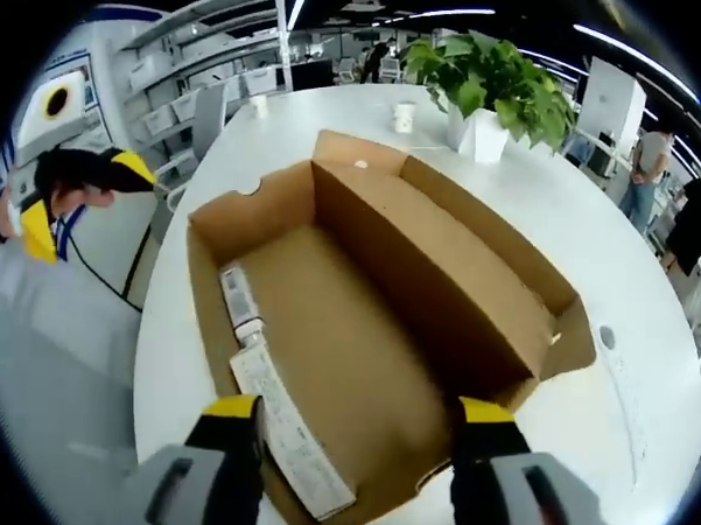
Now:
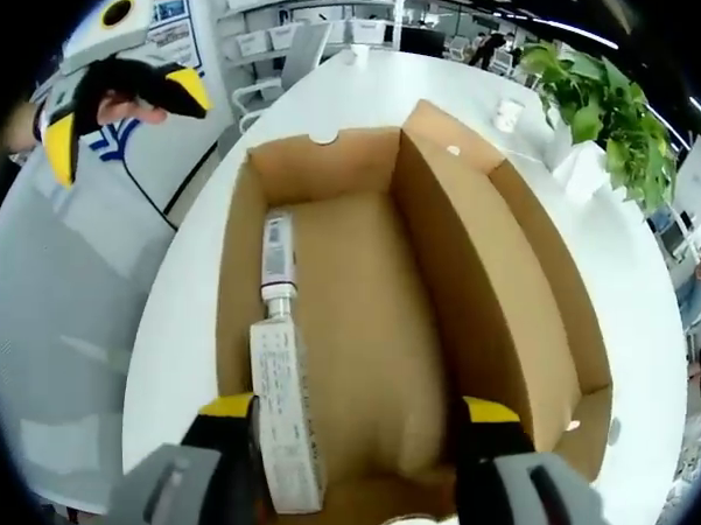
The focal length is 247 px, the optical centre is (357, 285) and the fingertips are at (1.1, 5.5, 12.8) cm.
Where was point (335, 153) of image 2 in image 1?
[263, 199]
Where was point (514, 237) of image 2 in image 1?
[442, 219]
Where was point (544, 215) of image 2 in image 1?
[461, 191]
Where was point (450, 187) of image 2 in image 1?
[369, 196]
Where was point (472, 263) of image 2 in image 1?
[412, 253]
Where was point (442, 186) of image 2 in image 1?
[361, 198]
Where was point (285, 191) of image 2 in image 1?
[229, 245]
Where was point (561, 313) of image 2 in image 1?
[507, 262]
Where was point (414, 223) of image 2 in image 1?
[347, 236]
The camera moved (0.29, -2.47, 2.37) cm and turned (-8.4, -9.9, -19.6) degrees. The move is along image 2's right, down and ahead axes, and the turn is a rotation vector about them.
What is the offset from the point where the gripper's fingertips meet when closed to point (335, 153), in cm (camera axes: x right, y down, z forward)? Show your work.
Same point in image 1: (263, 199)
Lens distortion: too large to triangulate
Depth ≈ 21.3 cm
Right of the camera ≈ -2.1 cm
Down from the camera ≈ -12.8 cm
From the fingertips = (right, down, depth) - fingertips = (-2.1, -12.8, 21.3) - (1.1, 5.5, 12.8) = (-3.2, -18.3, 8.5) cm
If I closed now, would that point be between the fingertips? no
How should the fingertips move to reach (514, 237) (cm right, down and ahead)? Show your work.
Same point in image 1: (442, 219)
Lens distortion: too large to triangulate
Depth ≈ 20.0 cm
Right of the camera ≈ 15.2 cm
Down from the camera ≈ -4.7 cm
From the fingertips = (right, down, depth) - fingertips = (15.2, -4.7, 20.0) - (1.1, 5.5, 12.8) = (14.1, -10.2, 7.2) cm
If I closed now, would that point be between the fingertips? no
